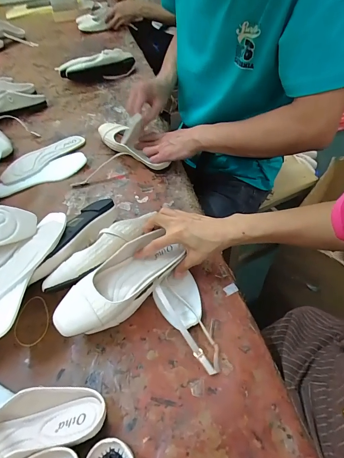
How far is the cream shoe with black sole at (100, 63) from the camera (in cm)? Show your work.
Edge pixels: (61, 77), (134, 58)
Actual span ≈ 25.7 cm
Apparent span = √((134 - 61)² + (77 - 58)²) = 75 px
Focal length ≈ 300 px
Depth = focal length · actual span / apparent span = 300 · 25.7 / 75 = 102.8 cm
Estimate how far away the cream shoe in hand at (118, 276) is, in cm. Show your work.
Edge pixels: (63, 336), (177, 244)
Actual span ≈ 22.5 cm
Apparent span = √((177 - 63)² + (336 - 244)²) = 146 px
Depth = focal length · actual span / apparent span = 300 · 22.5 / 146 = 46.2 cm
